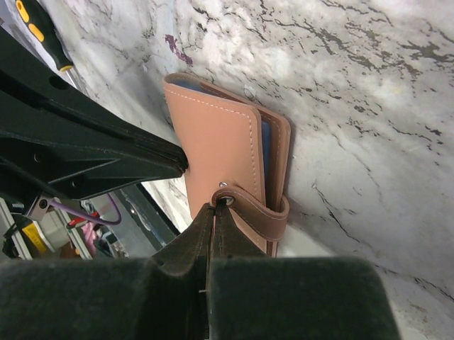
How big is the gap between the gripper tips and the card holder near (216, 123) in cm? Use a full sentence.

From the fingertips, the distance to the card holder comes to 4.8 centimetres.

